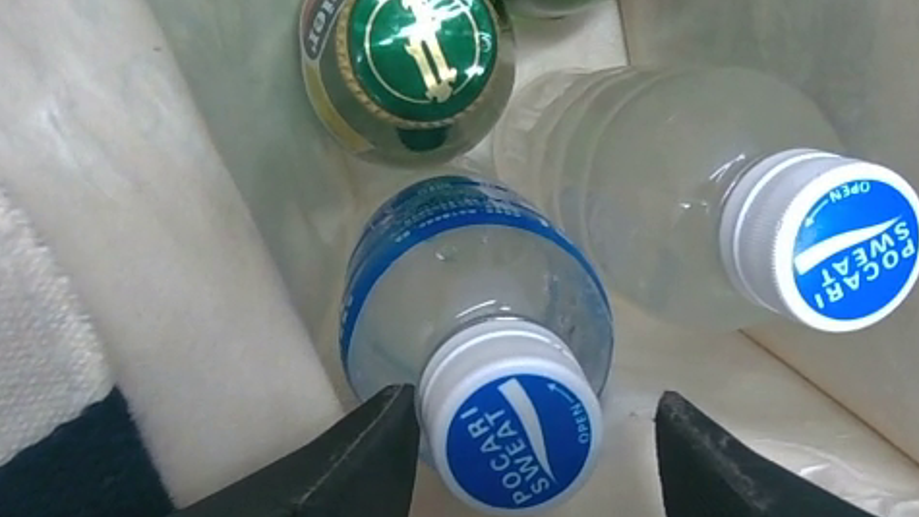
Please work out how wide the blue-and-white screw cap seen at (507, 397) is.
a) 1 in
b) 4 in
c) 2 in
a

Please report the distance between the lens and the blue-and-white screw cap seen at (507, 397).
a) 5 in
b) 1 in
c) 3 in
a

